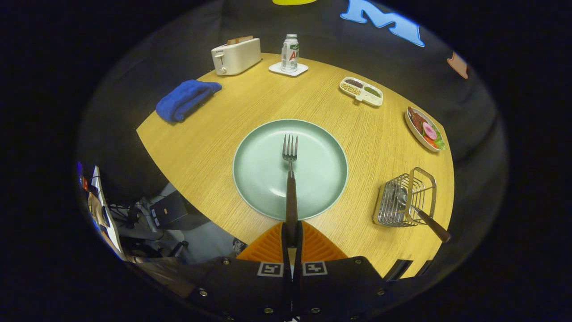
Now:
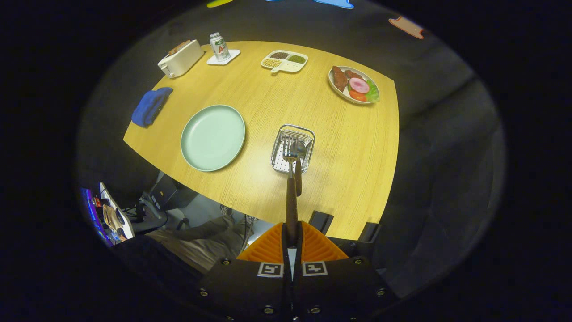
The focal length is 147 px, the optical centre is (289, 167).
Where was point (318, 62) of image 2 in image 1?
[390, 100]
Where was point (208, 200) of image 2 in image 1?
[220, 231]
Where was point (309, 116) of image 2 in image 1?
[401, 158]
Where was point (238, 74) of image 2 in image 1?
[316, 92]
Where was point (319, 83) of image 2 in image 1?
[399, 123]
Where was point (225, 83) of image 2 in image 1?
[301, 97]
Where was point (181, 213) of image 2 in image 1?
[181, 235]
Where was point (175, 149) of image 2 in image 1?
[215, 167]
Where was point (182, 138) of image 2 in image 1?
[238, 153]
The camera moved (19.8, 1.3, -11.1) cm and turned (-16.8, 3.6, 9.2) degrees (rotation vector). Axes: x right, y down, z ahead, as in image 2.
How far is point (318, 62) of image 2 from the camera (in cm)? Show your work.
In image 1: (390, 100)
Lens distortion: too large to triangulate
Depth ≈ 44.0 cm
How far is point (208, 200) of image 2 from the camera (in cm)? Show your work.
In image 1: (220, 231)
Lens distortion: too large to triangulate
Depth ≈ 108.2 cm
